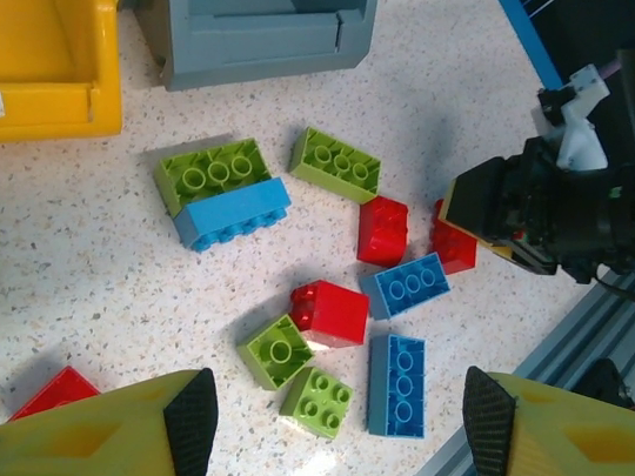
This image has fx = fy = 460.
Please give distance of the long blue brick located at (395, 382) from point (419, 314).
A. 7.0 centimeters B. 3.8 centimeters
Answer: A. 7.0 centimeters
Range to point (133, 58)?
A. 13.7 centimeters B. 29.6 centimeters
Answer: B. 29.6 centimeters
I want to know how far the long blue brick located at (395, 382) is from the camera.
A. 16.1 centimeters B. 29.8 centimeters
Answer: B. 29.8 centimeters
